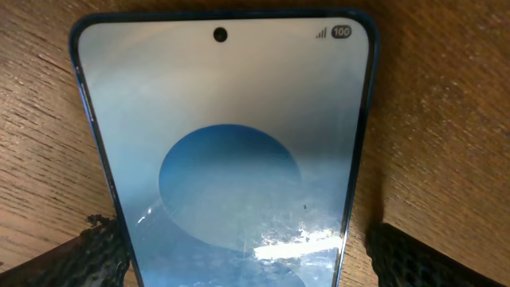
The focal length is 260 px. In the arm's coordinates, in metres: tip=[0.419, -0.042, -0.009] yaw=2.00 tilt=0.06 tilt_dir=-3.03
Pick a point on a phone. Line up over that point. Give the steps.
Phone: pixel (225, 92)
Going straight down, the gripper lands at: (253, 235)
Error right in the image ≈ -0.008 m
Error up in the image ≈ 0.054 m
Image right, in the arm's axes = (cos(yaw), sin(yaw)) = (cos(2.00), sin(2.00)) = (-0.416, 0.909)
Image up, in the arm's axes = (-sin(yaw), cos(yaw)) = (-0.909, -0.416)
Move = error right * image right + error up * image up = -0.008 * (-0.416, 0.909) + 0.054 * (-0.909, -0.416) = (-0.046, -0.030) m
New position = tip + move = (0.419, -0.042) + (-0.046, -0.030) = (0.373, -0.072) m
Length of the move = sqrt((-0.046)^2 + (-0.030)^2) = 0.055 m
Lined up already (within 0.02 m)? 0.055 >= 0.02, so no
